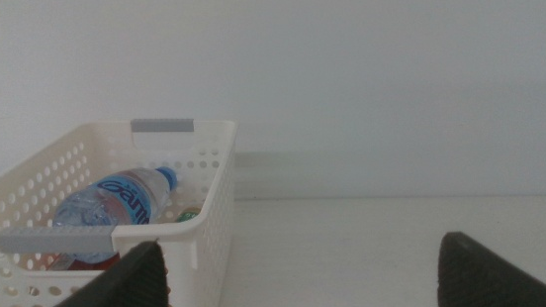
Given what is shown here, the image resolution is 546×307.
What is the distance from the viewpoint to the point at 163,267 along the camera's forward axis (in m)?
0.117

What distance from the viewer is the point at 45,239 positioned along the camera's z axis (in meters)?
0.278

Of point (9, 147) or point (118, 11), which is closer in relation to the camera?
point (118, 11)

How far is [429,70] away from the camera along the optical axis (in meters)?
0.597

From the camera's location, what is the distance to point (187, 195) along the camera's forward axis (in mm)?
563

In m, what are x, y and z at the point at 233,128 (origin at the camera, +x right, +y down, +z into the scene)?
(-0.044, -0.028, 0.505)

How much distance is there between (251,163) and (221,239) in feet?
0.750

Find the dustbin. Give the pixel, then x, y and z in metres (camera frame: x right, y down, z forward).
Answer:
(204, 223), at (-0.047, 0.048, 0.307)

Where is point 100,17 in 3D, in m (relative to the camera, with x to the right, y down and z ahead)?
(-0.218, -0.173, 0.580)

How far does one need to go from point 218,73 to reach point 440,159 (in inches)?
13.36

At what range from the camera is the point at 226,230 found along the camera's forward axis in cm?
47.3

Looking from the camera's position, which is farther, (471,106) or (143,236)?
(471,106)

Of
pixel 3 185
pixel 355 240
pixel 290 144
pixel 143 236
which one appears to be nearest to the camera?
pixel 143 236

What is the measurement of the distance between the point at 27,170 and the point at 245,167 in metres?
0.301

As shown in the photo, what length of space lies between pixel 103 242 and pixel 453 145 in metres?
0.512

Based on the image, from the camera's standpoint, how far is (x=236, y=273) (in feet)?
1.628

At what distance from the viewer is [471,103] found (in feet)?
2.009

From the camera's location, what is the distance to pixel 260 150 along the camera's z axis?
2.107 ft
